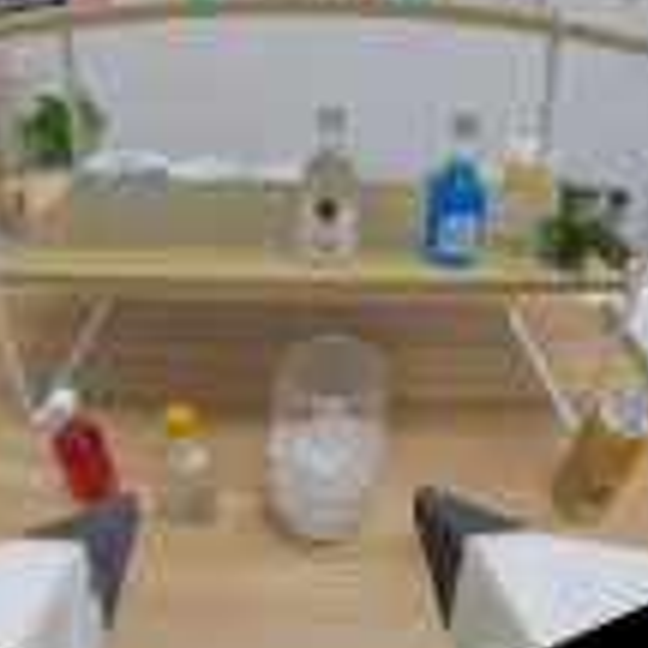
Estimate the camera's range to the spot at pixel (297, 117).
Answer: approx. 199.7 centimeters
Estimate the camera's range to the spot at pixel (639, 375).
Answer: approx. 49.6 centimeters
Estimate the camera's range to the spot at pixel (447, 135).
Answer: approx. 205.9 centimeters
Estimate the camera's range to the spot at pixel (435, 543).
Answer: approx. 11.7 centimeters
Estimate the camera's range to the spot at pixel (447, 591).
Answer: approx. 10.7 centimeters
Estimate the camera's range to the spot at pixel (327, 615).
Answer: approx. 29.3 centimeters
